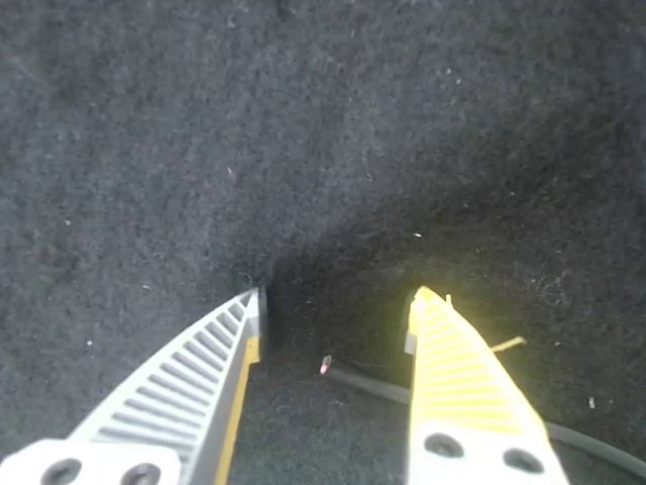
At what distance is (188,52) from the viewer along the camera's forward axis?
107mm

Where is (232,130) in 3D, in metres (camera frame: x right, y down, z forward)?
(-0.019, -0.025, 0.111)

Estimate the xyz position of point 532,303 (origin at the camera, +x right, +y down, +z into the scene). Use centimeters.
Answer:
(5.8, 1.8, 12.0)

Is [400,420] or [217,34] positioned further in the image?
[400,420]

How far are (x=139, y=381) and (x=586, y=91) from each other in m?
0.116

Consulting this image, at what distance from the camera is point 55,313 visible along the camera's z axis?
0.119 metres

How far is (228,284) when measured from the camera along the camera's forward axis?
118 millimetres

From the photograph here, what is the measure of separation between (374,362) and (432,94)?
70mm

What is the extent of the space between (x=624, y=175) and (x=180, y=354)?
11.2 cm

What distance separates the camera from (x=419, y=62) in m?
0.107

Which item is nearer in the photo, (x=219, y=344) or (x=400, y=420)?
(x=219, y=344)

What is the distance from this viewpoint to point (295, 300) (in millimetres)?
119

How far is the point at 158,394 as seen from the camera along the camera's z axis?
8.5 cm

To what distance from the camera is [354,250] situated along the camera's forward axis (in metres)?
0.116

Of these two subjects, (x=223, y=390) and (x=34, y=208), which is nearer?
(x=223, y=390)

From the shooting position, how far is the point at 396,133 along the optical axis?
4.35 inches

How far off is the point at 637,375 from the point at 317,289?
3.58 inches

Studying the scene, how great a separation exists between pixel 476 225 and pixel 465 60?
0.129 ft

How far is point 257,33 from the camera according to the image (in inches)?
4.18

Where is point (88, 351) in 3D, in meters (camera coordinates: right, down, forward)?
(-0.059, 0.030, 0.122)

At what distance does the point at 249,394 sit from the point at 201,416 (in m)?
0.047
